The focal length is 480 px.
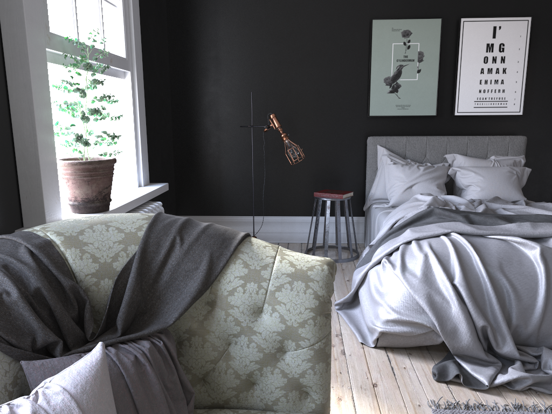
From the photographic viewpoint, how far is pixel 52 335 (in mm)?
1412

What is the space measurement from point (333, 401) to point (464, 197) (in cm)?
321

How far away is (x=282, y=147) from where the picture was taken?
5.72 meters

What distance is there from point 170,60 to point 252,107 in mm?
1282

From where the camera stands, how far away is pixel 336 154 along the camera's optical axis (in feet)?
18.7

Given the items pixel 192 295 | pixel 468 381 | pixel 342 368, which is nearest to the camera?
pixel 192 295

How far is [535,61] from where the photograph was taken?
17.6ft

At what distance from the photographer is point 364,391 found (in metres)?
2.68

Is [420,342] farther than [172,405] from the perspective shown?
Yes

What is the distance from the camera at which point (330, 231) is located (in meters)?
5.87

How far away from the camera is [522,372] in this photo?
2.65 meters

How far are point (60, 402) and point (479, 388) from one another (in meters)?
2.29

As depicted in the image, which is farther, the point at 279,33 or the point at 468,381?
the point at 279,33

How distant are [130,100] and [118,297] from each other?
9.28ft

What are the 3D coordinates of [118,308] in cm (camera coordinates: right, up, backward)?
(-55, -32, -167)

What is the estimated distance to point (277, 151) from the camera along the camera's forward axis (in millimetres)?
5733

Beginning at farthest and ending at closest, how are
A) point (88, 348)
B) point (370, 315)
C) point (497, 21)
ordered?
point (497, 21) > point (370, 315) > point (88, 348)

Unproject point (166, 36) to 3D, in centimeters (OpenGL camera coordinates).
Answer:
(-126, 208, -550)

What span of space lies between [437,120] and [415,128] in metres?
0.26

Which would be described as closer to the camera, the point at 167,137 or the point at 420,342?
the point at 420,342

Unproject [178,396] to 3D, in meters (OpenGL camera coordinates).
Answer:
(-0.33, -0.61, -1.63)

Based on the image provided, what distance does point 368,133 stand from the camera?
563cm

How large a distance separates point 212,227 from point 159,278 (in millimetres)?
300
